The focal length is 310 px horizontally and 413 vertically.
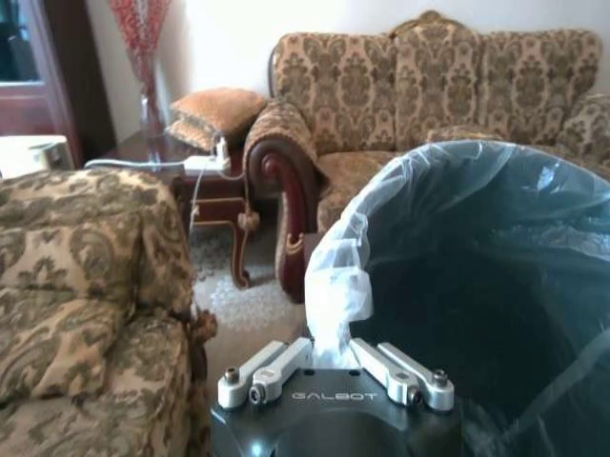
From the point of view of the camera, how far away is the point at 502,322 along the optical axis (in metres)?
0.266

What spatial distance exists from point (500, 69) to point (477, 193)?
84.58 inches

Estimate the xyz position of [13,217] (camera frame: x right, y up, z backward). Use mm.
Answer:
(-808, 24, -839)

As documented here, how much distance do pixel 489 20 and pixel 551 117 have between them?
25.51 inches

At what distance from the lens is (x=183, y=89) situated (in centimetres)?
214.8

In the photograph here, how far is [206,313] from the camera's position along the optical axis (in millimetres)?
1085

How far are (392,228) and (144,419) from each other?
646 mm

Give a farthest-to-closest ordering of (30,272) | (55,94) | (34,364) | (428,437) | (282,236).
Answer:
(55,94)
(282,236)
(30,272)
(34,364)
(428,437)

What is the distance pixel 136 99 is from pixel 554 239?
2439 millimetres

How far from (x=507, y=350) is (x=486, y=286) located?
0.162 feet

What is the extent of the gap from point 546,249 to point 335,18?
2.125 m

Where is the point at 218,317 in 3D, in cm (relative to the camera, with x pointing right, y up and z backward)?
(-45.4, -32.9, -154.0)

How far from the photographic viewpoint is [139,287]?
850 mm

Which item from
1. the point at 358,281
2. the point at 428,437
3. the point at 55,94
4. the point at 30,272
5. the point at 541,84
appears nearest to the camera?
the point at 428,437

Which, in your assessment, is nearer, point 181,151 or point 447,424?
point 447,424

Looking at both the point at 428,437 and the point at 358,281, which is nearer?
the point at 428,437

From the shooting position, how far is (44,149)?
1.526m

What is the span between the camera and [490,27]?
2.150 m

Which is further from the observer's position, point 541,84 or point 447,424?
point 541,84

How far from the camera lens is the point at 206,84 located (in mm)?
2145

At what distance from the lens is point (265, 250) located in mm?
1964

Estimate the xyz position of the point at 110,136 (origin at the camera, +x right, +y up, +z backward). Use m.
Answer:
(-1.376, 0.481, -2.117)

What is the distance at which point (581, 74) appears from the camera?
195.3 cm
